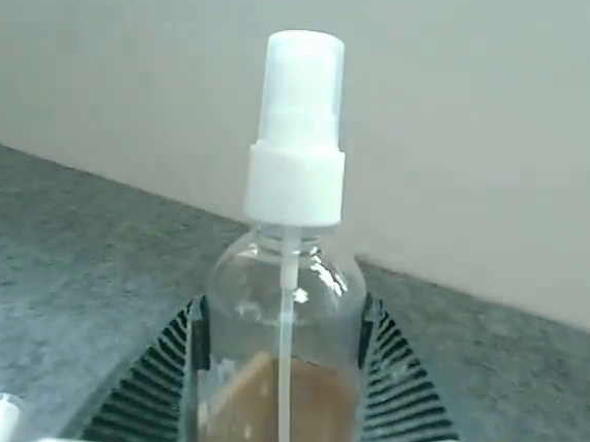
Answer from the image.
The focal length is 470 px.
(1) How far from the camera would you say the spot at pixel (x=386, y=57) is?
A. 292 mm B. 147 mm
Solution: A. 292 mm
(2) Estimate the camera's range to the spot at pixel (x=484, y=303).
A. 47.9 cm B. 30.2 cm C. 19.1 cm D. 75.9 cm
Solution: B. 30.2 cm
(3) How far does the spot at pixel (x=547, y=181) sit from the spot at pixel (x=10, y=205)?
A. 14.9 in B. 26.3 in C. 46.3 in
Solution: A. 14.9 in
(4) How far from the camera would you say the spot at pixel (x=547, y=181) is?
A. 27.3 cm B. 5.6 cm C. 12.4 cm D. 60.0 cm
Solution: A. 27.3 cm
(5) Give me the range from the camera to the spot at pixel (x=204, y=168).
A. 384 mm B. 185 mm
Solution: A. 384 mm
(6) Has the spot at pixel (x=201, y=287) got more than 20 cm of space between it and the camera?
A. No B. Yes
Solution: B. Yes
